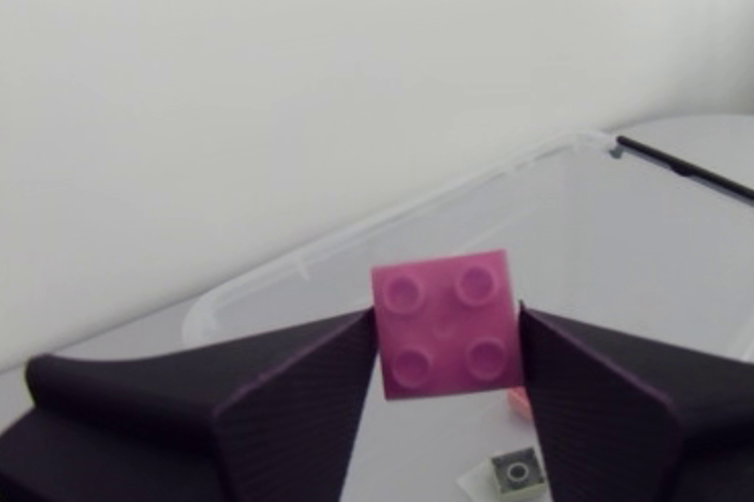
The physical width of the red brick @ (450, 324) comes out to 0.031 m.
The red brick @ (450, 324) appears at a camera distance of 0.099 m.
